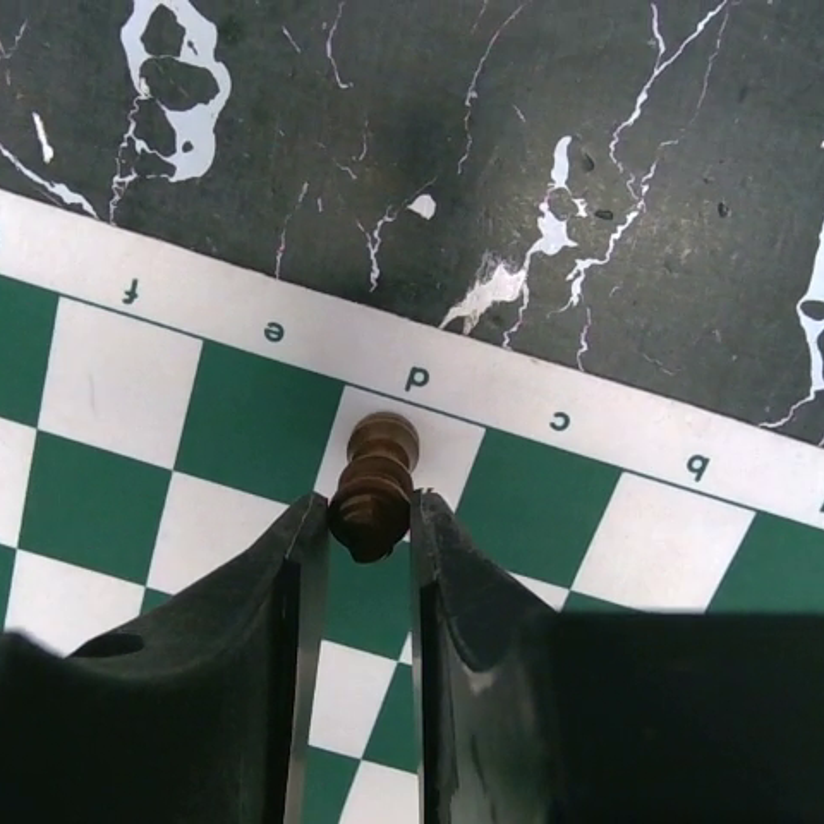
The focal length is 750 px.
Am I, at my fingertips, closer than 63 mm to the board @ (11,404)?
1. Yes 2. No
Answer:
2
